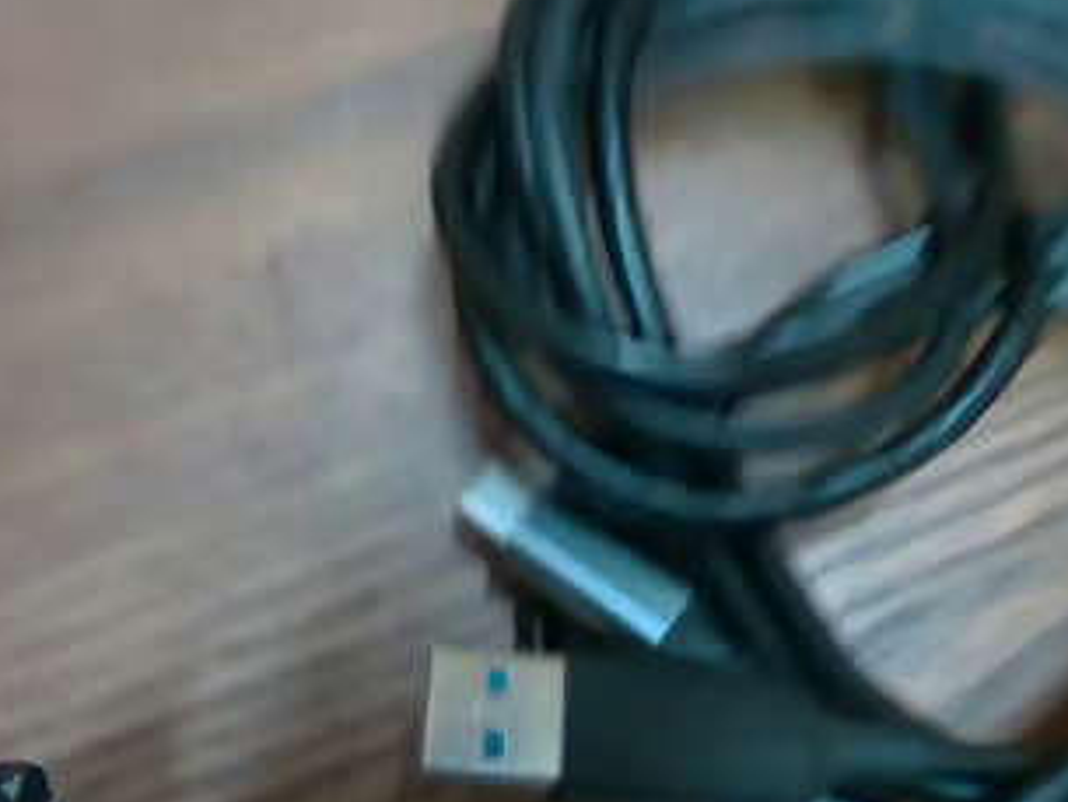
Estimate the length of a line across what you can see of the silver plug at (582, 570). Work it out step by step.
Actual span ≈ 2.9 cm
Edge pixels: (463, 496), (677, 629)
Span in the image = √((677 − 463)² + (629 − 496)²) = 252 px
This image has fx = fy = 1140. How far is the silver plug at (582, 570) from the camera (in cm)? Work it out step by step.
Distance from the camera = focal length × actual span / span in the image = 1140 × 2.9 / 252 = 13.1 cm
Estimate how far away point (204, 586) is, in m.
0.138
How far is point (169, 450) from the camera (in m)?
0.141
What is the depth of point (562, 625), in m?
0.132
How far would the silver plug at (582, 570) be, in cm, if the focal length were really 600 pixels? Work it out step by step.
Distance from the camera = focal length × actual span / span in the image = 600 × 2.9 / 252 = 6.9 cm
